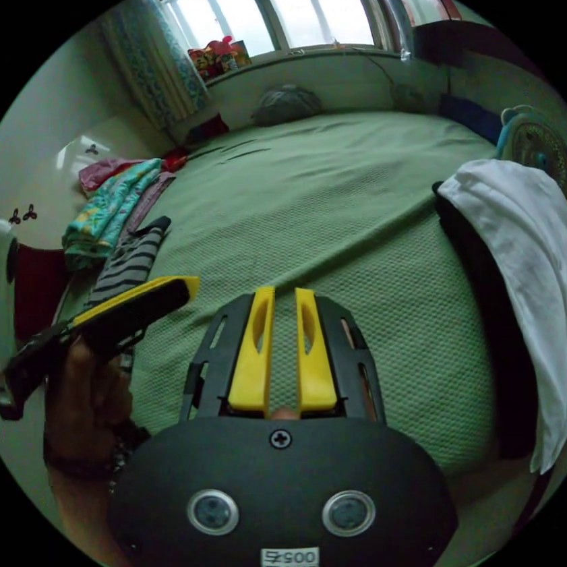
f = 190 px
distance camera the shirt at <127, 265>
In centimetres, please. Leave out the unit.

37.8

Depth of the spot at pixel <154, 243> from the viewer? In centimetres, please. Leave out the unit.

42.2

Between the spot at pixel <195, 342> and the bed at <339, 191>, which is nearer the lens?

spot at pixel <195, 342>

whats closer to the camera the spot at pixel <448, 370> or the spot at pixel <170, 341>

spot at pixel <448, 370>

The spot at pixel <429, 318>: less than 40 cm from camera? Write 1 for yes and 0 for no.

1

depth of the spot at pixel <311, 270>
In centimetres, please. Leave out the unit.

27.8

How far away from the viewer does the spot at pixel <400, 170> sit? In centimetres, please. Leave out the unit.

36.9

